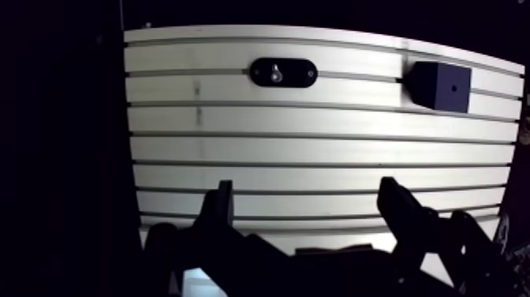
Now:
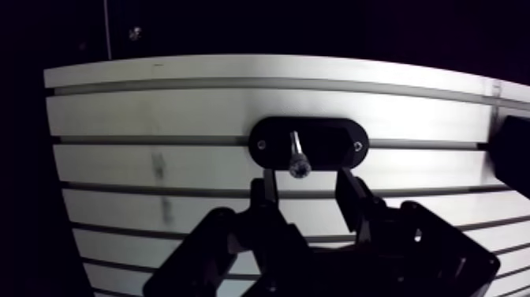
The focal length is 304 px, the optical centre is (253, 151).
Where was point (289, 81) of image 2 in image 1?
[273, 39]
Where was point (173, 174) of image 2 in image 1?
[205, 92]
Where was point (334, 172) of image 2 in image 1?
[300, 89]
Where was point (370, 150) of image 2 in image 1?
[320, 77]
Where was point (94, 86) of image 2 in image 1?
[158, 41]
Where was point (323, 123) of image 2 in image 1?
[292, 61]
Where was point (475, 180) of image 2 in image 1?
[397, 103]
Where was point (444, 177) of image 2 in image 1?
[373, 98]
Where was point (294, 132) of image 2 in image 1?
[274, 64]
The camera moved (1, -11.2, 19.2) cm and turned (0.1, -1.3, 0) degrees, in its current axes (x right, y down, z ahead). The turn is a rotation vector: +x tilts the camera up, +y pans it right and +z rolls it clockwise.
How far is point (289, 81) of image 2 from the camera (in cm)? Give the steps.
Same point in image 1: (273, 39)
Lens distortion: too large to triangulate
Estimated depth ≈ 25.2 cm
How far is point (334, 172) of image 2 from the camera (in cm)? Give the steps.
Same point in image 1: (300, 89)
Lens distortion: small
With the camera's turn undone = (300, 89) rotated by (-0.1, 1.3, 0) degrees = (307, 89)
Parallax in y = 89 - 172 = -83 px
Pixels from centre = 89 - 151 = -62 px
Depth = (focal length · move down - pixels from centre · move ahead) / parallax = (304 · (-11.2) - (-62) · 19.2) / (-83) = (-3404.8 - (-1190.4)) / (-83) = -2214.4 / (-83) = 26.7 cm
